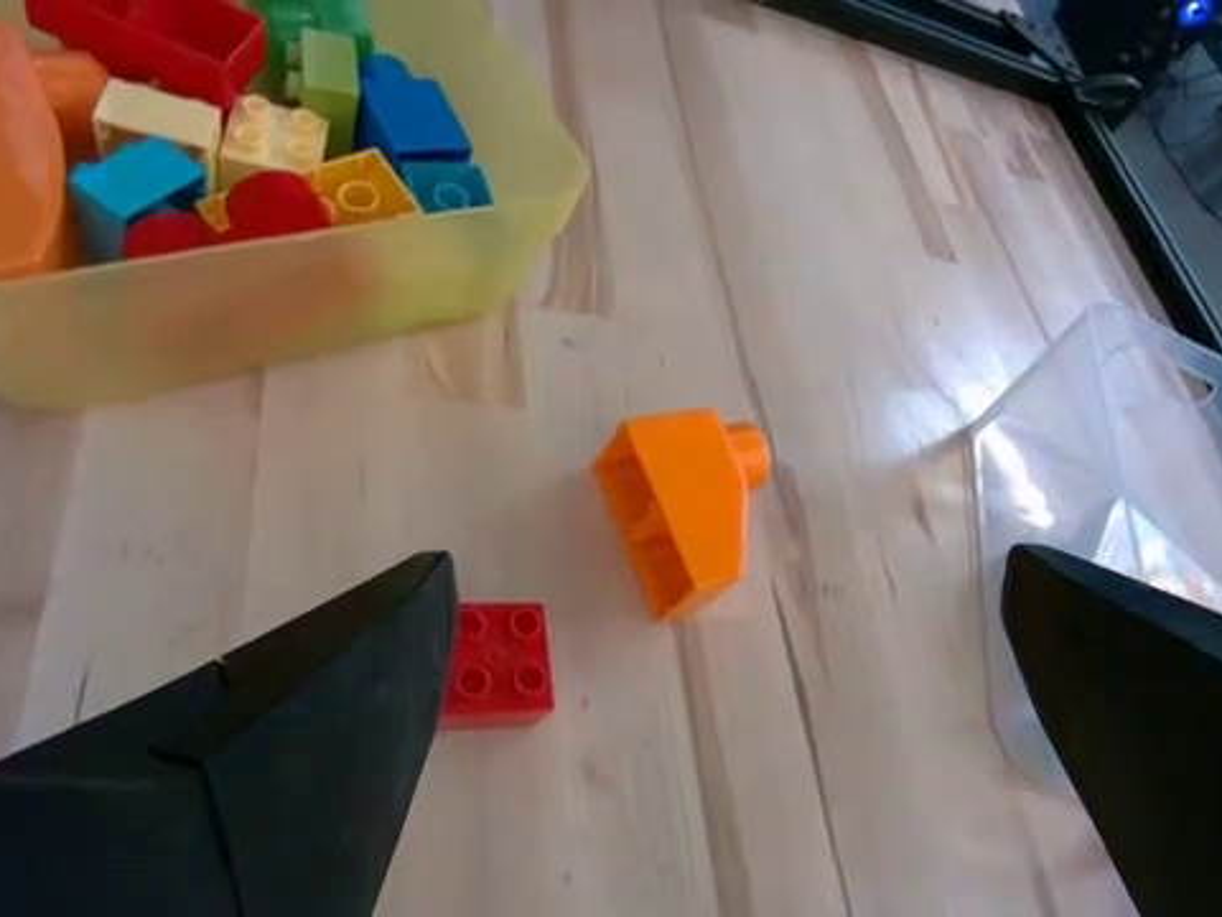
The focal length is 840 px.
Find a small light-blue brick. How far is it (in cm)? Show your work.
Position in the image: (148, 179)
Endpoints: (80, 225), (182, 152)
Span in the image = sqrt((182 - 80)^2 + (225 - 152)^2) = 125 px
Real span: about 3.6 cm
Distance = focal length * real span / span in the image = 840 * 3.6 / 125 = 24.2 cm
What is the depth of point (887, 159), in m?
0.502
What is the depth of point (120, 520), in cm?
22.8
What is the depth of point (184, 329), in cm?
23.1
